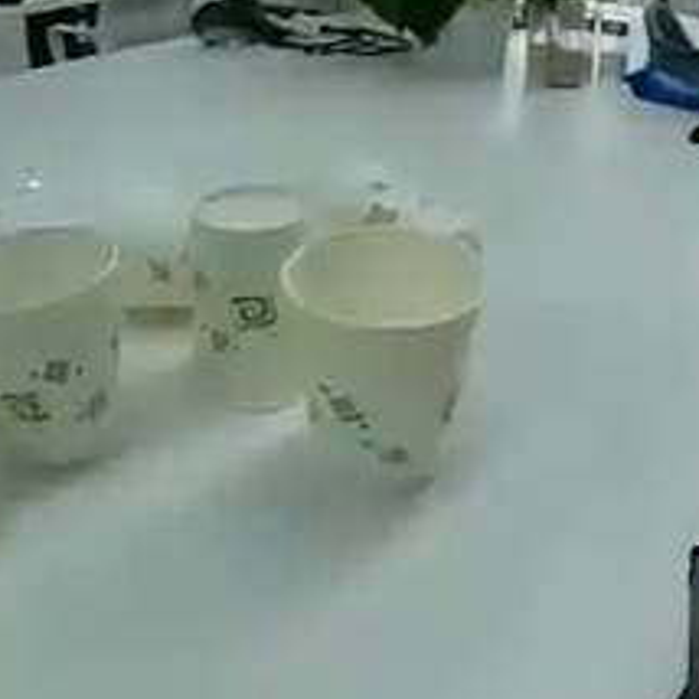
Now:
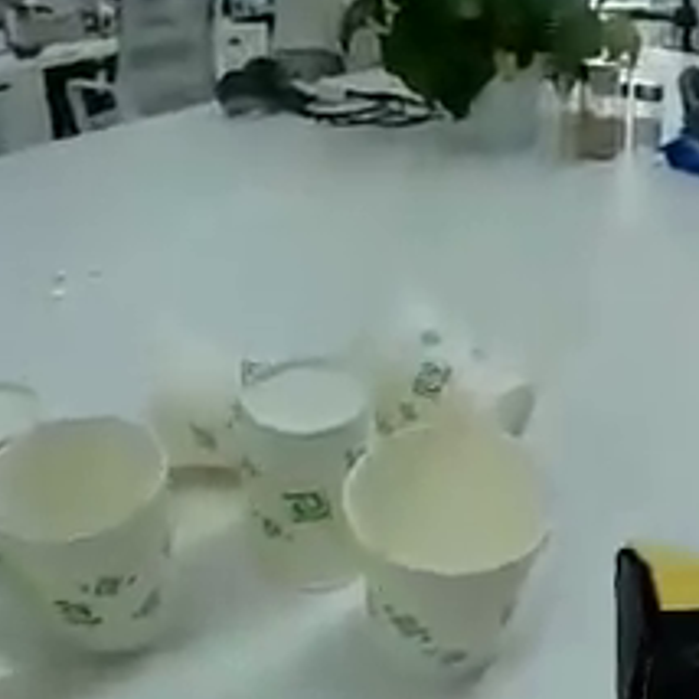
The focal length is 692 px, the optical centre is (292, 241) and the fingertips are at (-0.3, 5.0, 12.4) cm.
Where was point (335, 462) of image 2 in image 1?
[280, 263]
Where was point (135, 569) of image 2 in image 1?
[83, 360]
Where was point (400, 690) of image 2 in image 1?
[344, 497]
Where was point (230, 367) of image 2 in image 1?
[187, 207]
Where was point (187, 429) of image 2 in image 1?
[145, 263]
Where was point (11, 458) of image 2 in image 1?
out of view
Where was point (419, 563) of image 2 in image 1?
[352, 321]
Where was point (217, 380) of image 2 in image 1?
[175, 225]
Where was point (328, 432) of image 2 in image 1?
[273, 231]
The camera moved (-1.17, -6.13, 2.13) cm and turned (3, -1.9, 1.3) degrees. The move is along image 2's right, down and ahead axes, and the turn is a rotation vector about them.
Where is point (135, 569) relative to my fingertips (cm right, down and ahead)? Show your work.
Match in image 1: (83, 360)
Lens distortion: too large to triangulate
Estimated depth ≈ 22.5 cm
Right of the camera ≈ -5.6 cm
Down from the camera ≈ 11.9 cm
Offset = (right, down, depth) - fingertips = (-5.6, 11.9, 22.5) - (-0.3, 5.0, 12.4) = (-5.3, 6.9, 10.1) cm
Between the fingers? no
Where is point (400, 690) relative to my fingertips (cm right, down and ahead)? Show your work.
Match in image 1: (344, 497)
Lens distortion: too large to triangulate
Estimated depth ≈ 22.1 cm
Right of the camera ≈ 4.1 cm
Down from the camera ≈ 17.2 cm
Offset = (right, down, depth) - fingertips = (4.1, 17.2, 22.1) - (-0.3, 5.0, 12.4) = (4.4, 12.2, 9.7) cm
Between the fingers? no
